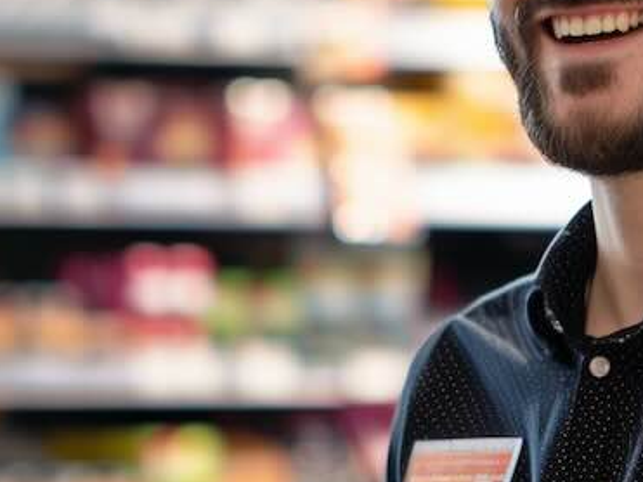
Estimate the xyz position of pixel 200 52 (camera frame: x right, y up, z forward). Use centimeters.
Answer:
(-23, 35, 531)

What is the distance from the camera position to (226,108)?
5424mm

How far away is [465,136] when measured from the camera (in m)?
5.57

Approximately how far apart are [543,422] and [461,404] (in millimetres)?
133

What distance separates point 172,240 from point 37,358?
1.62ft

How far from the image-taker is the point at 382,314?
17.9 feet

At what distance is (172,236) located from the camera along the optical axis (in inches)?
220

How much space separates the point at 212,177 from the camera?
209 inches

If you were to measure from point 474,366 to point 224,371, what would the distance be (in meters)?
2.88

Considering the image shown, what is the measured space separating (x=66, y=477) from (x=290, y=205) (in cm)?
66

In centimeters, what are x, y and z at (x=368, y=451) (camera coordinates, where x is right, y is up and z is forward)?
(9, -41, 550)

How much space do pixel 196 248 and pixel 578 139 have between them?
3229 millimetres

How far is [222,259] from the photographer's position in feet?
18.4

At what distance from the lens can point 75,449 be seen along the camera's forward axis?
540 centimetres

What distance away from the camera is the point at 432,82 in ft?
19.1

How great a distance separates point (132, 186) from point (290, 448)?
0.65 meters

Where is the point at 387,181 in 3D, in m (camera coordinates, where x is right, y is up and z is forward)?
(0.13, 0.11, 5.39)

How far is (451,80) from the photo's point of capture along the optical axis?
18.6 feet
